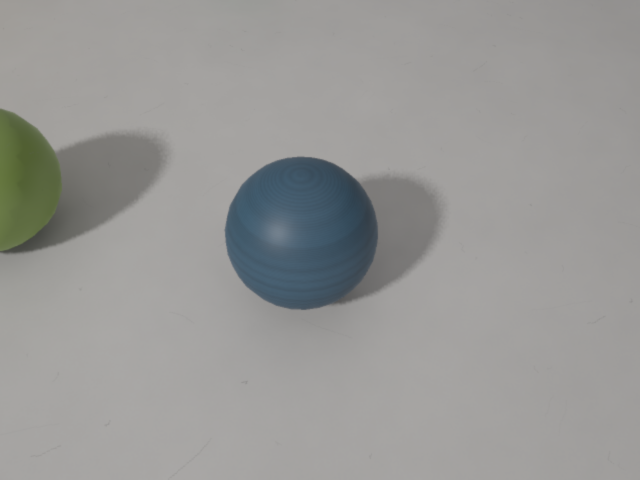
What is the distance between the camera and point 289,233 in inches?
6.92

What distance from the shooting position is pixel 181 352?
20.1 centimetres

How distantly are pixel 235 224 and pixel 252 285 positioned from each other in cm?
2.2

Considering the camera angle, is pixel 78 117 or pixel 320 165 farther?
pixel 78 117

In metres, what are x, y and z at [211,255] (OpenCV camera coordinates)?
(-0.046, 0.007, 0.234)

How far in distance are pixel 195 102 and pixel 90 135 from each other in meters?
0.060

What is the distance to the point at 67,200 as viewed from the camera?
256 millimetres

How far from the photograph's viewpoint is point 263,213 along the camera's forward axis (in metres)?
0.179

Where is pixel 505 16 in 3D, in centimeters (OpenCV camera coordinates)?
(13.5, -16.2, 39.7)

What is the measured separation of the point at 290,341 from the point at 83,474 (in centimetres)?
8.0

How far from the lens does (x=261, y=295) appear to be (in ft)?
0.636

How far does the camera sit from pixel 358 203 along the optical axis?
18.7cm

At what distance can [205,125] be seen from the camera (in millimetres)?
298

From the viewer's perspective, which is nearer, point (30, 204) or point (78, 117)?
point (30, 204)

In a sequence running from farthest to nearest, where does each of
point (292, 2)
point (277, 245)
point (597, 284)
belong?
point (292, 2) > point (597, 284) > point (277, 245)

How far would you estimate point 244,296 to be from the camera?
21.9 cm
